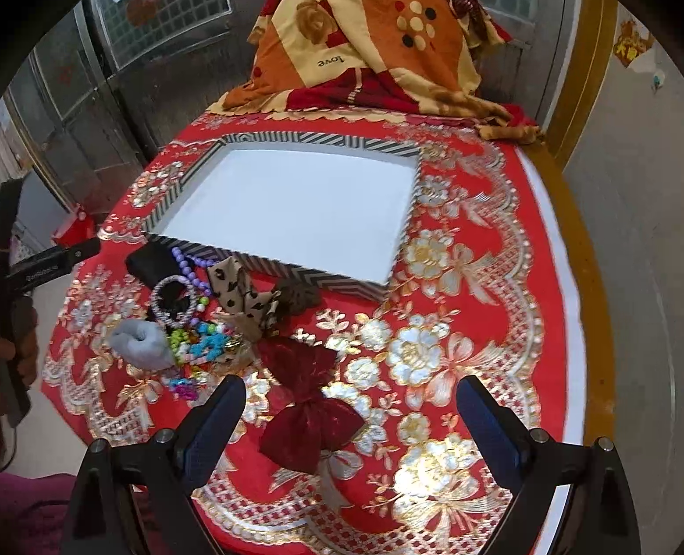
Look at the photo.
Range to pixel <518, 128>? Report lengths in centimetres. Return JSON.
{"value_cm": 38.4}

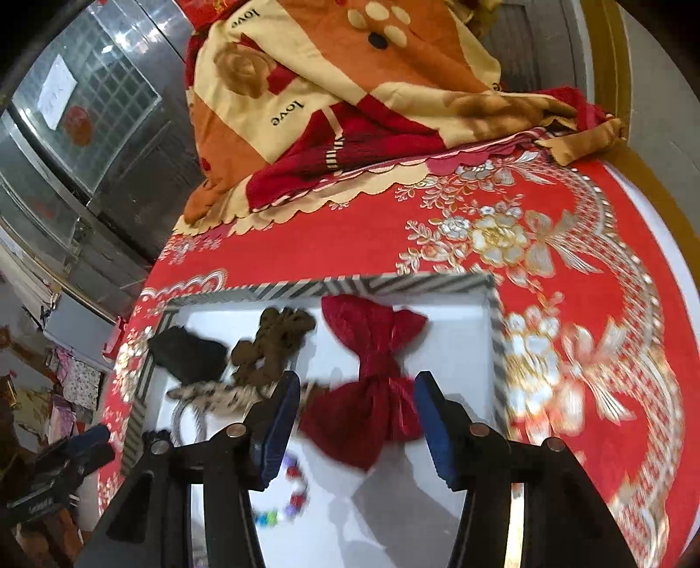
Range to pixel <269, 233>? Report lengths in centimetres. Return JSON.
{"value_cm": 31.3}

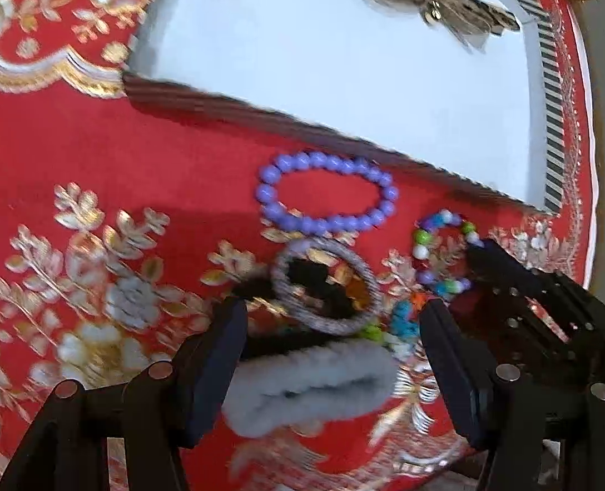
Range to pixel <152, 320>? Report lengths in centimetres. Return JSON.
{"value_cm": 15.5}

